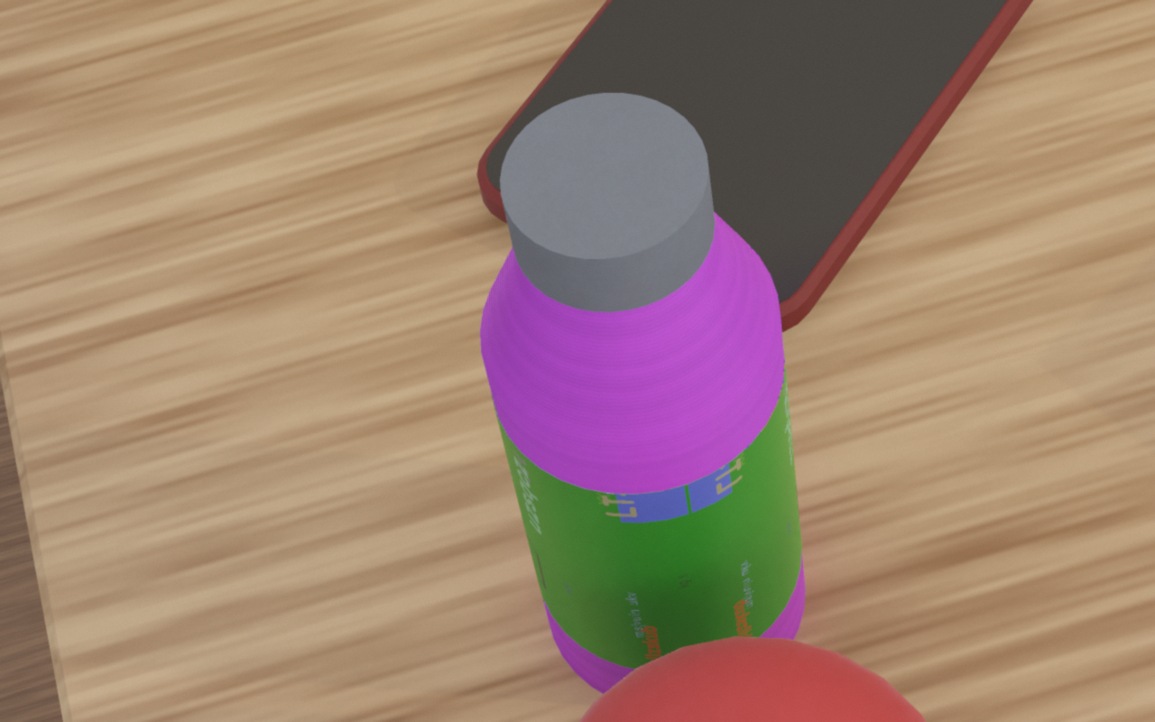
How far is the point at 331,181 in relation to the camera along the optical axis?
563 millimetres

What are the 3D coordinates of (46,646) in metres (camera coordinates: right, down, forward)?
(-0.238, 0.128, 1.254)

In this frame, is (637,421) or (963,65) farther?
(963,65)

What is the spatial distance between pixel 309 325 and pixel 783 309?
9.3 centimetres

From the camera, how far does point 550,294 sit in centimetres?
40.4

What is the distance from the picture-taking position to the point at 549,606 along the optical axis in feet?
1.582

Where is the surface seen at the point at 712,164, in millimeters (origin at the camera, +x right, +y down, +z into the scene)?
(26, -38, 545)

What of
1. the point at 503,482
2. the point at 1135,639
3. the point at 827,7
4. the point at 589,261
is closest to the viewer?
the point at 589,261

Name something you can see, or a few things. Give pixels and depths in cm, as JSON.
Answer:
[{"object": "bottle", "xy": [640, 393], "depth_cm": 41.3}]

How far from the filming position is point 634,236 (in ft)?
1.290

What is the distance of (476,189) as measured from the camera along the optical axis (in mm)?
558

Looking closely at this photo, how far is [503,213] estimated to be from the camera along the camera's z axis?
1.799 ft

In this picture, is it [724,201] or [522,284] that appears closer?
[522,284]

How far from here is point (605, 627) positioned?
0.468 m

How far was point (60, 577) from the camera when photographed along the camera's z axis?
0.518 meters

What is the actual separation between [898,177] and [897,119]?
0.012 m

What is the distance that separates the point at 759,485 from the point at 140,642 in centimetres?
13.1

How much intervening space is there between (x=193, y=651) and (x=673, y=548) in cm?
10.9
